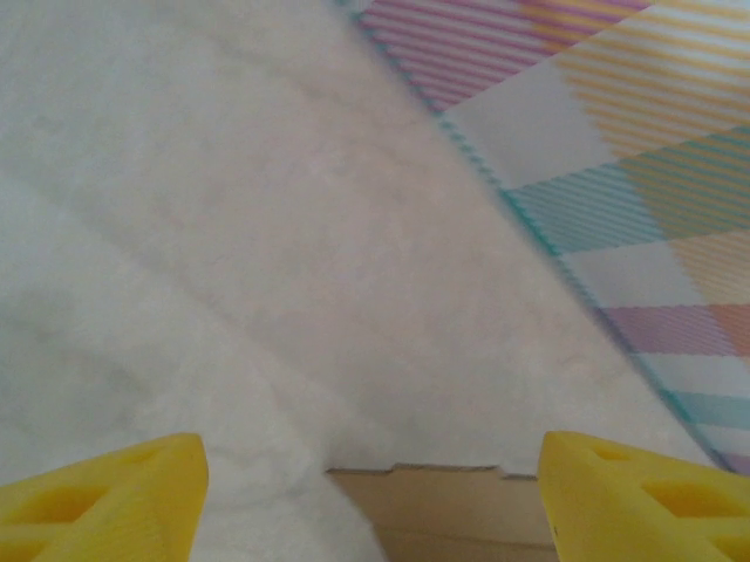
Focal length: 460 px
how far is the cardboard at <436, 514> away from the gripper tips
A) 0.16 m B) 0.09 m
A) 0.16 m
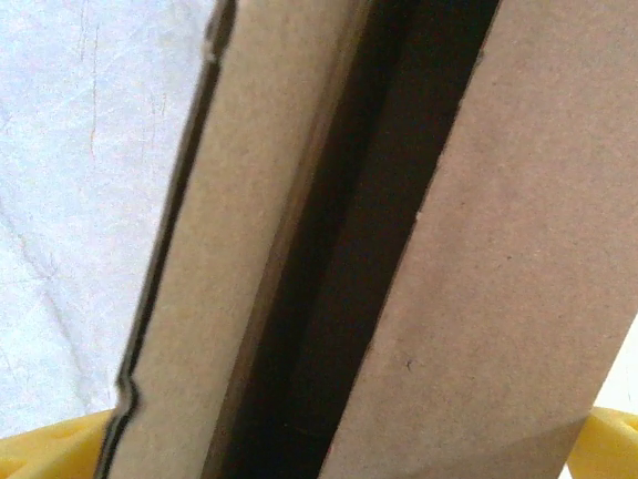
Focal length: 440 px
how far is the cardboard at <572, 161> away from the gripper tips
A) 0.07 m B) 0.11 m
A) 0.07 m
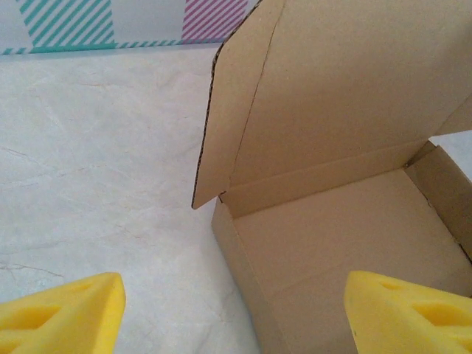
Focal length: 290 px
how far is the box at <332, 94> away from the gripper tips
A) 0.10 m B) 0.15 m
B) 0.15 m
